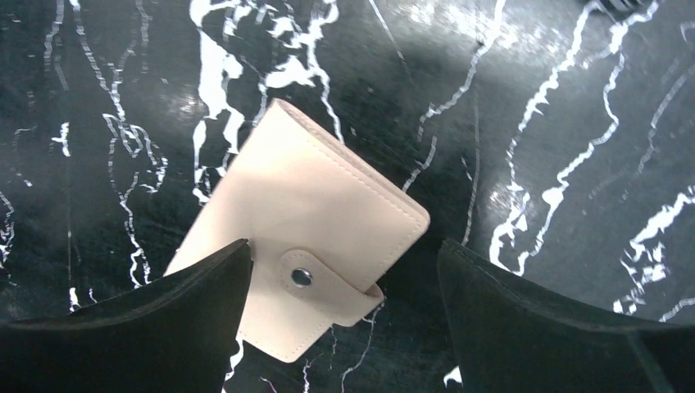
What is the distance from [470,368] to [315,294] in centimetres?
7.0

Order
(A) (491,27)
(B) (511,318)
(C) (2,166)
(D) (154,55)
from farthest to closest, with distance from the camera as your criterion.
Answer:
(C) (2,166) → (D) (154,55) → (A) (491,27) → (B) (511,318)

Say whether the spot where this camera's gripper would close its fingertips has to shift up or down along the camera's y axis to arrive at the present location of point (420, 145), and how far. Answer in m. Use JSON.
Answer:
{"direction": "up", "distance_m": 0.040}

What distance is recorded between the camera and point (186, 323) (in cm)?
8.7

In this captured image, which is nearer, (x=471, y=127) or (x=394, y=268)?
(x=471, y=127)

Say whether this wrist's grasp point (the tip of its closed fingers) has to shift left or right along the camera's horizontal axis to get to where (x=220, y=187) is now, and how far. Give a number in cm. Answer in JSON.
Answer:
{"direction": "left", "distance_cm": 5.1}

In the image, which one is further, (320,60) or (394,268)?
(394,268)

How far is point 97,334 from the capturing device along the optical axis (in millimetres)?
57

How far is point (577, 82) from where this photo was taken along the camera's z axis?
0.12 m

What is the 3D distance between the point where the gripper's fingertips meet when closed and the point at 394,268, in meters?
0.03

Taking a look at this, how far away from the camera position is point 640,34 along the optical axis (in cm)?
11.5

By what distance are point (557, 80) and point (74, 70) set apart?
19.3 cm

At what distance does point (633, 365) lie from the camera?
0.05 m

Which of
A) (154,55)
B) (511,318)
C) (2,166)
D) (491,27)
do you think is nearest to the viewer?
(511,318)

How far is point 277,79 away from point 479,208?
0.314 ft

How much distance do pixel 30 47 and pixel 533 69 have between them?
0.665 ft

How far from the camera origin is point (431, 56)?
0.13 metres

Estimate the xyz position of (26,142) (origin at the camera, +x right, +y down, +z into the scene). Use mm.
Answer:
(-153, -28, 167)

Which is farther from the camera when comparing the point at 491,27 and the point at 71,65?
the point at 71,65

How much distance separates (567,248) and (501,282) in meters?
0.07

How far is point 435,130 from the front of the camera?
13.6cm

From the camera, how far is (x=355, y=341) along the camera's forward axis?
178 mm

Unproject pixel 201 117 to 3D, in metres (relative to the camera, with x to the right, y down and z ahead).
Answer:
(-0.062, -0.035, 0.149)

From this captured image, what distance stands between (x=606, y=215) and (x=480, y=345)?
0.08 meters

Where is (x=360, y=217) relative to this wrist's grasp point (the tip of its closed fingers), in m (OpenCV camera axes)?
(0.006, -0.012, -0.014)

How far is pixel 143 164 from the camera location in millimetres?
161

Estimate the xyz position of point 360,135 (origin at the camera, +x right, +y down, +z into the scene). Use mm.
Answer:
(5, -26, 141)
